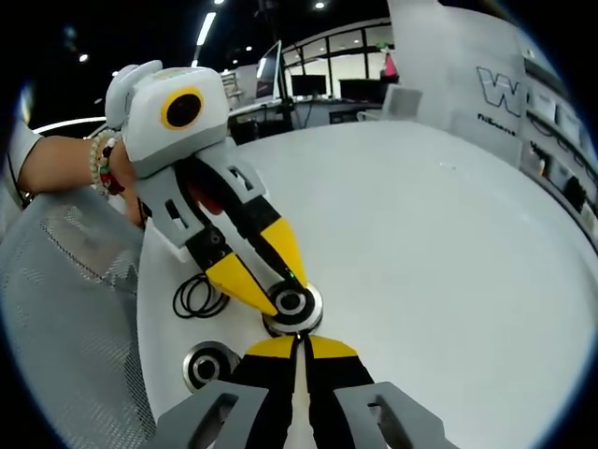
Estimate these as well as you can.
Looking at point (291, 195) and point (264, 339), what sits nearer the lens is point (264, 339).
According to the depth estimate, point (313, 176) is 308 mm from the camera.
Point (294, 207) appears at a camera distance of 244 mm.
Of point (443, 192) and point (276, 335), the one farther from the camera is point (443, 192).
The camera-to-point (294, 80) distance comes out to 2011 mm.
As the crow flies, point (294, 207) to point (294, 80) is 2696 mm.
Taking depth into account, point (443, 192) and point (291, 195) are 242 mm apart.
